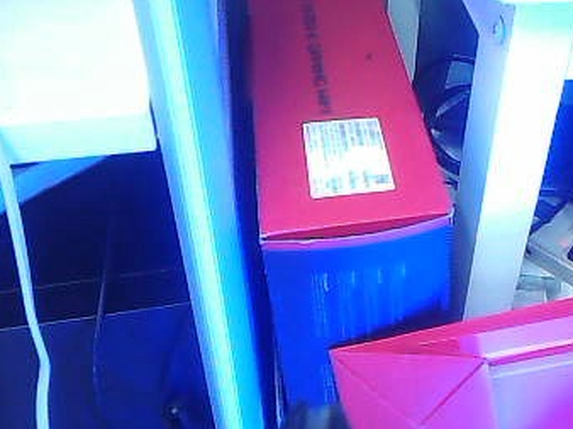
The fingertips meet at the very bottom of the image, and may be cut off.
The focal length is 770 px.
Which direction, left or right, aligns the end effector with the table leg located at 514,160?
right
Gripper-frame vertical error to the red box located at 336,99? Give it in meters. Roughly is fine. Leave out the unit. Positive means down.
0.17
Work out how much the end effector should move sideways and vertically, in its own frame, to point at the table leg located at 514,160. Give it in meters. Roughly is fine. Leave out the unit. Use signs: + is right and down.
0.08, 0.18
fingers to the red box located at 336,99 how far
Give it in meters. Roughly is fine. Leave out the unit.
0.43
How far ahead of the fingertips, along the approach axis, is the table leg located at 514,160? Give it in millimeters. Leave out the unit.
332
